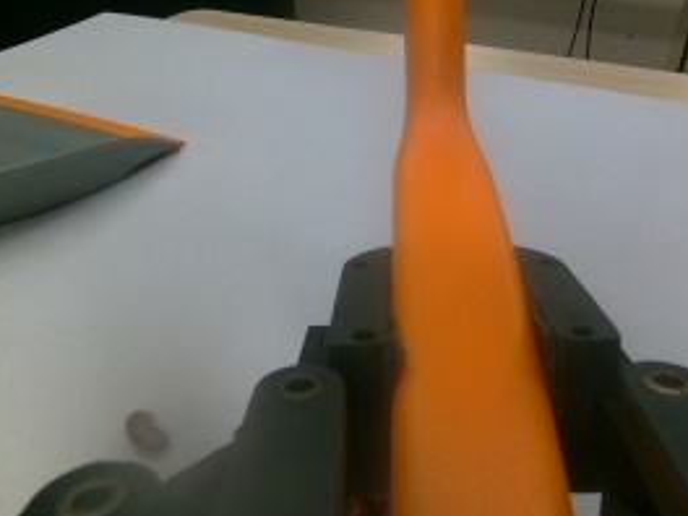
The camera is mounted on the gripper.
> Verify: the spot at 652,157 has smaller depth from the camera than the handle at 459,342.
no
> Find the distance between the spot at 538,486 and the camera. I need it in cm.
About 6.5cm.
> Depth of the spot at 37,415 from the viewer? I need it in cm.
I'd estimate 17.9cm.
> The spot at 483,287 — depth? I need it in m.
Somewhere near 0.084m.
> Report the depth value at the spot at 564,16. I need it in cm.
Approximately 125.1cm.
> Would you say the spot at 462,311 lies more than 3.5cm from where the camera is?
yes
